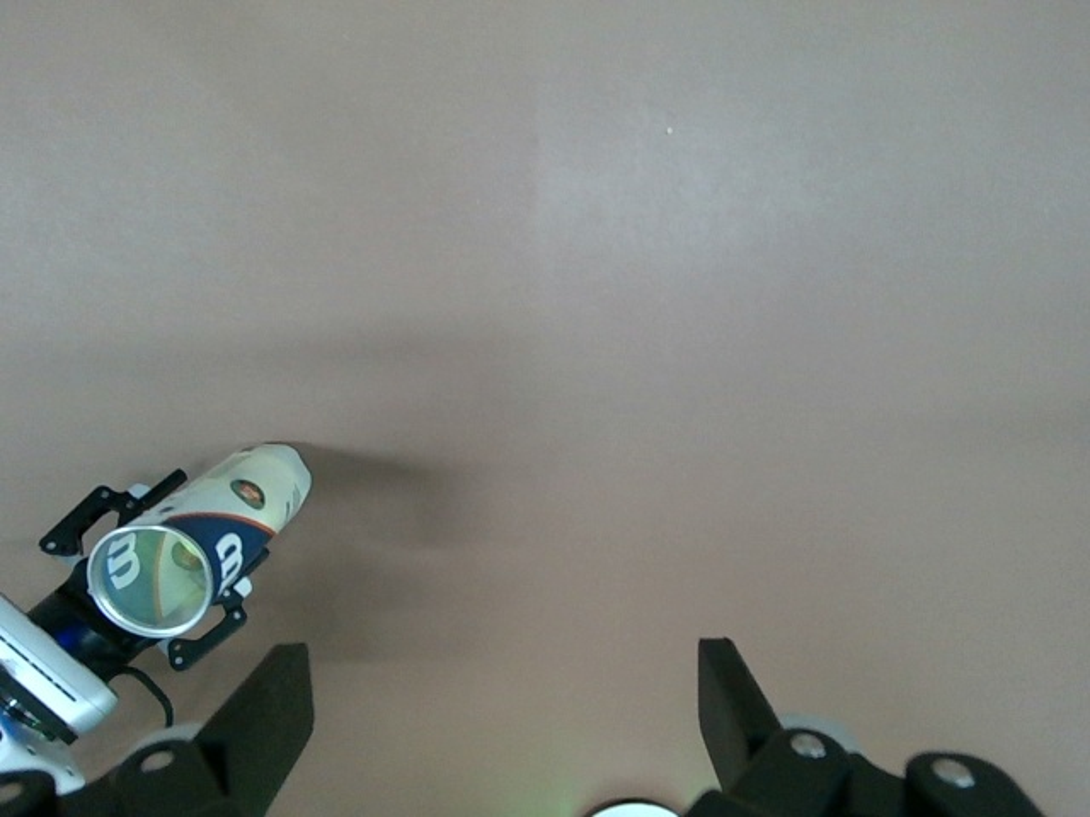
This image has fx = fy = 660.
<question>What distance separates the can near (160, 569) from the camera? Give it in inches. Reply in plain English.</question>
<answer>The camera is separated from the can near (160, 569) by 18.1in.</answer>
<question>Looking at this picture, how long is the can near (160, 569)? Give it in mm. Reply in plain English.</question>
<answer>At its longest, the can near (160, 569) measures roughly 196mm.</answer>
